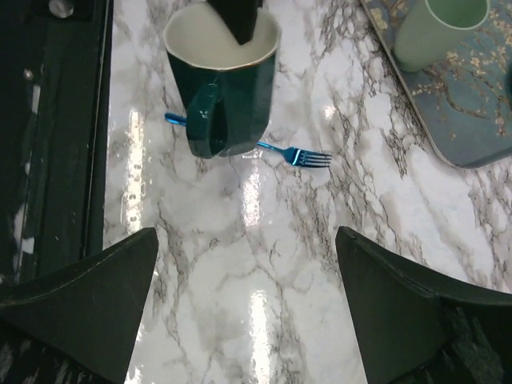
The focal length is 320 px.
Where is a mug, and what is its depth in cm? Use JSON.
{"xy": [225, 78], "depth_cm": 20.5}
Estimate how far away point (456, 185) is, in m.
0.43
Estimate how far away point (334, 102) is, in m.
0.43
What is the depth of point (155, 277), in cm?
34.9
